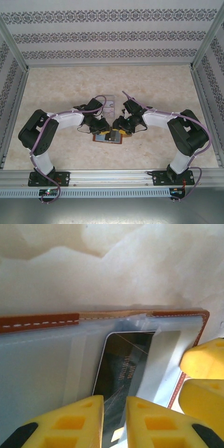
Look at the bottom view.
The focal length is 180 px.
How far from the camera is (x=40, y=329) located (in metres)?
0.068

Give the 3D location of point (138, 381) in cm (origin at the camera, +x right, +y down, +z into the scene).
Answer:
(1.6, 2.7, 10.9)

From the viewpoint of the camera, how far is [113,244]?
70 mm

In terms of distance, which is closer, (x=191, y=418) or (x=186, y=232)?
(x=191, y=418)

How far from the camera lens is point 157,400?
141 mm

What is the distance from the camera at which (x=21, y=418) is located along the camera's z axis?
0.252ft

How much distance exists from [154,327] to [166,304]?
1.7 cm

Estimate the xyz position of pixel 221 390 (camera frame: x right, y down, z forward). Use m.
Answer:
(0.047, 0.023, 0.077)

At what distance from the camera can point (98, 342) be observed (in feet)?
0.266

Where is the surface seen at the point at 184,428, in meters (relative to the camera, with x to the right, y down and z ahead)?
(0.024, 0.031, 0.061)

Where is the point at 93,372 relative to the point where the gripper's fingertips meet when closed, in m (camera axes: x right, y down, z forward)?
(-0.011, -0.017, -0.006)

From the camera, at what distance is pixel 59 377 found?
3.06 inches

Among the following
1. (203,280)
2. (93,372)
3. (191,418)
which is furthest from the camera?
(203,280)

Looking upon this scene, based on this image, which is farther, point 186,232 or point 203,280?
point 203,280

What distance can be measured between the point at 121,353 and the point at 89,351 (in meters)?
0.018

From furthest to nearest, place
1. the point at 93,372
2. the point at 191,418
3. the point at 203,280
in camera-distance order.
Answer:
the point at 203,280 > the point at 93,372 > the point at 191,418

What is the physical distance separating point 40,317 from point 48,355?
0.015m

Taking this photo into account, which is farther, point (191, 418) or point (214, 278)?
point (214, 278)

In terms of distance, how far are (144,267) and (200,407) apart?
6.9 centimetres

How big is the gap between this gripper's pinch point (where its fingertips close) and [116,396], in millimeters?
10

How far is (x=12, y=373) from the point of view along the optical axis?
0.217 feet

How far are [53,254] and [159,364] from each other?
0.087 m

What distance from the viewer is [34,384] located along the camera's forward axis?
0.073m

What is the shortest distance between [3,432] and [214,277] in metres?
0.143

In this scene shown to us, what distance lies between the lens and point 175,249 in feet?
0.291

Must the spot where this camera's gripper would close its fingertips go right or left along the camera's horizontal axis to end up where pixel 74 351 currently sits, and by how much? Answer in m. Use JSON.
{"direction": "left", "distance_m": 0.017}

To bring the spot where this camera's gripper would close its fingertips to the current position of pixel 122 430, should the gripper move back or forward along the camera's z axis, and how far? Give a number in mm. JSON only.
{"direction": "forward", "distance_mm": 28}
